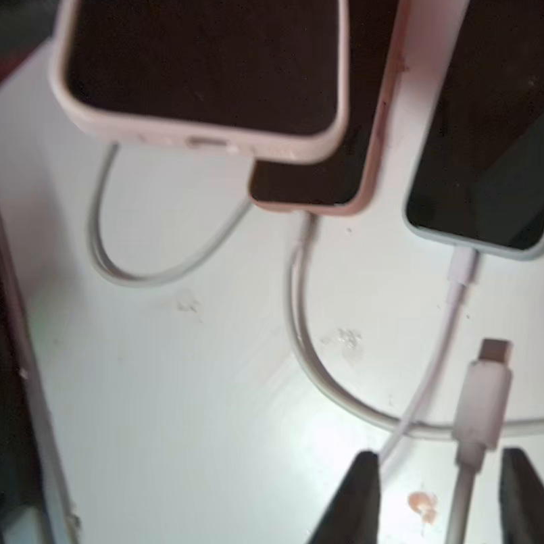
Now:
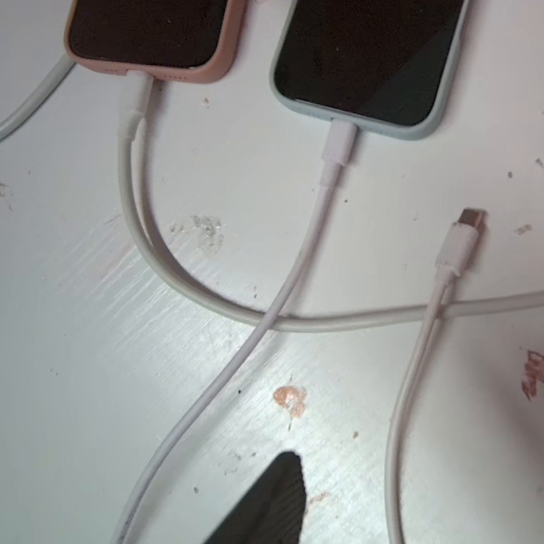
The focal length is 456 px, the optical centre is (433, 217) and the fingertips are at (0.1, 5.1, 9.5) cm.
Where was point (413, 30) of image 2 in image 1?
[523, 165]
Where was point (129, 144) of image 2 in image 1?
[291, 269]
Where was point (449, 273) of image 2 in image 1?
out of view
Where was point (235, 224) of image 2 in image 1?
[373, 336]
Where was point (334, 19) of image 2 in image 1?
[455, 160]
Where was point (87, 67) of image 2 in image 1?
[261, 208]
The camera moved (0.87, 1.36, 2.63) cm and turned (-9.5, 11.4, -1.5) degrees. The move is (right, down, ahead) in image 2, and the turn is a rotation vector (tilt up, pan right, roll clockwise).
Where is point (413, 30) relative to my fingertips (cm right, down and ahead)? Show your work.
Match in image 1: (523, 165)
Lens distortion: small, but non-square pixels can throw off triangulation
Estimated depth ≈ 18.5 cm
Right of the camera ≈ -0.8 cm
Down from the camera ≈ -7.1 cm
Offset = (right, down, depth) - fingertips = (-0.8, -7.1, 18.5) - (0.1, 5.1, 9.5) = (-0.9, -12.2, 9.0) cm
Between the fingers? no
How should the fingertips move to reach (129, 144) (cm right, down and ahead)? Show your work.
Match in image 1: (291, 269)
Lens distortion: small
Without the rotation = (291, 269) rotated by (9.5, -11.4, 1.5) degrees = (184, 189)
Shift in x = 184 - 129 = 55 px
Pixels from centre = 184 - 433 = -249 px
Depth = (focal length × move right - pixels from centre × move ahead) / shift = (456 × 0.87 - (-249) × 2.63) / 55 = (396.72 - (-654.87)) / 55 = 1051.59 / 55 = 19.1 cm
Right of the camera ≈ -12.8 cm
Down from the camera ≈ -2.8 cm
Offset = (right, down, depth) - fingertips = (-12.8, -2.8, 19.1) - (0.1, 5.1, 9.5) = (-12.9, -7.9, 9.6) cm
Between the fingers? no
